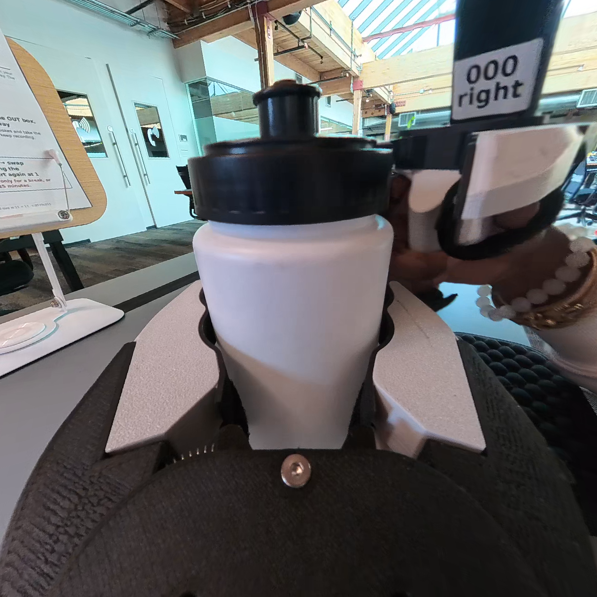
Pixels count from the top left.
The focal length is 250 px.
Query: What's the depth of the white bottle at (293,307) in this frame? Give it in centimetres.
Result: I'd say 7.0 cm.
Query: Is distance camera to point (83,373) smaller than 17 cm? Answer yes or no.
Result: No
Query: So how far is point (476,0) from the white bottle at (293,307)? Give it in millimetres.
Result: My estimate is 185 mm.
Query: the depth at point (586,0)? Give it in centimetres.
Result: I'd estimate 409.9 cm.
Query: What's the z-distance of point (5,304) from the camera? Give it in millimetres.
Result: It's roughly 2090 mm from the lens.
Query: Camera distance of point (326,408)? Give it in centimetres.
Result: Depth: 9.1 cm.
